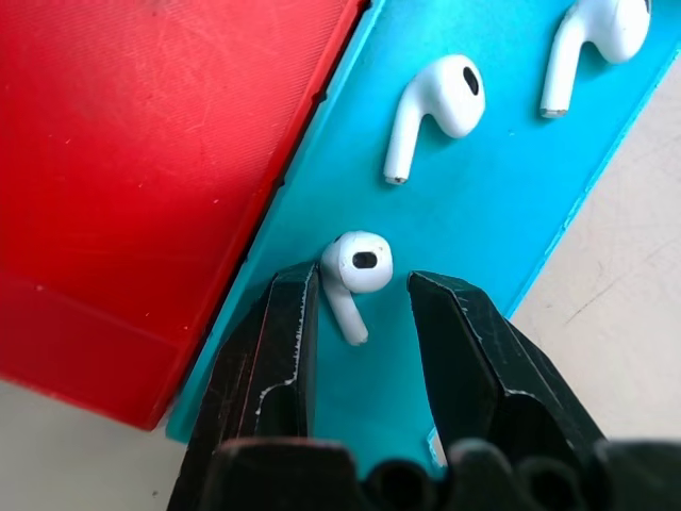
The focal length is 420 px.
Q: Has the spot at (324, 89) got more than 6 cm of space between it and the camera? Answer yes or no.
A: Yes.
Q: Depth of the spot at (385, 98) from the viewer?
A: 9.7 cm.
Q: How far away does the spot at (419, 433) sit from the point where this was shot?
A: 11.2 cm.
Q: What is the depth value of the spot at (201, 81)?
A: 9.3 cm.
Q: How far from the spot at (419, 433) is the spot at (181, 87)?
A: 10.3 cm.
Q: Work out how far the spot at (334, 273) is from the camera's viewpoint.
A: 9.9 cm.
